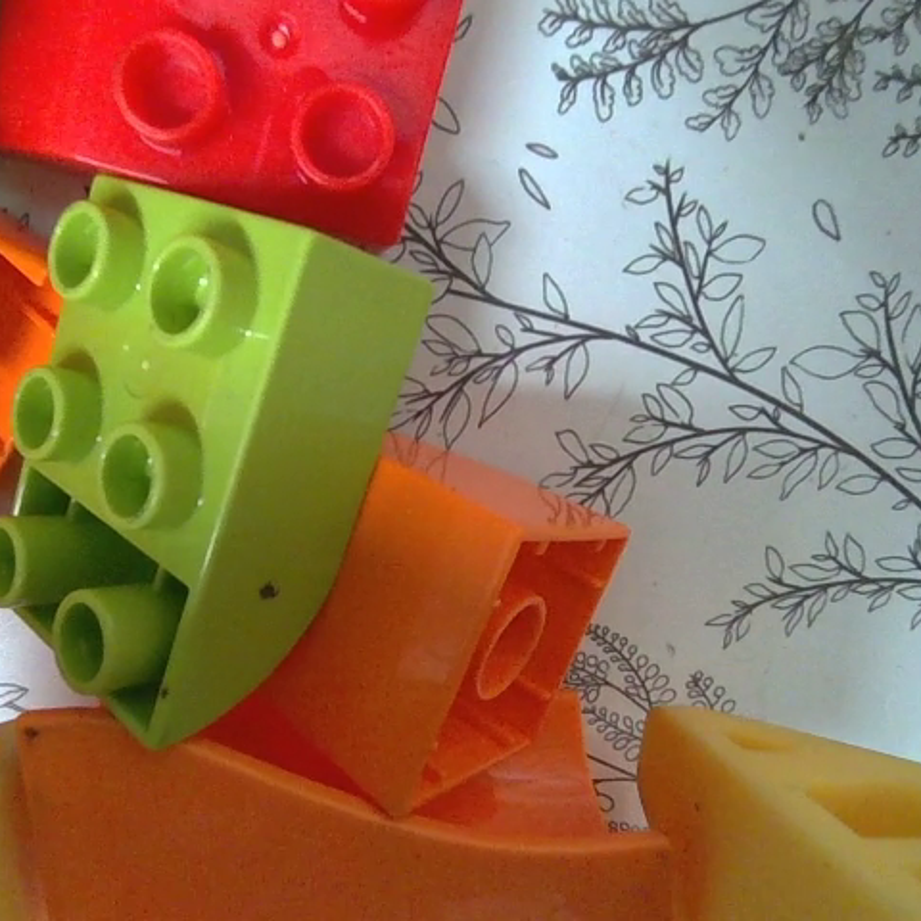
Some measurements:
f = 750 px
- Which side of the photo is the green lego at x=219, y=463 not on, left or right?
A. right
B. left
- A. right
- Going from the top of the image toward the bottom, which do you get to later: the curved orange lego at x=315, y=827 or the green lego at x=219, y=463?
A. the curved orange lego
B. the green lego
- A. the curved orange lego
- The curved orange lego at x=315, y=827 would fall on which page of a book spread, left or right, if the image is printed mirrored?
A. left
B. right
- B. right
